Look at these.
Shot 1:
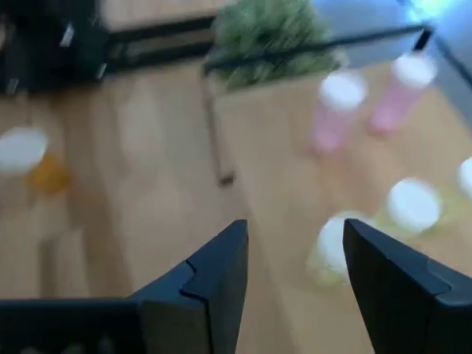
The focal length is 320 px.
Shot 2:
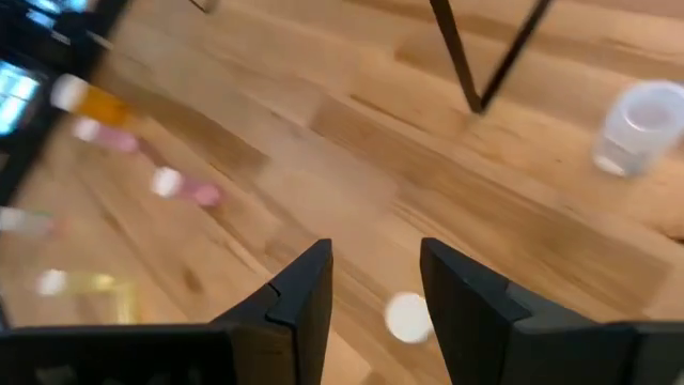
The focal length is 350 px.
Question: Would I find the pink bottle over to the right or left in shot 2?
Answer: Left

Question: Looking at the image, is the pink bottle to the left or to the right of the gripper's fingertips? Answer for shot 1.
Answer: Right

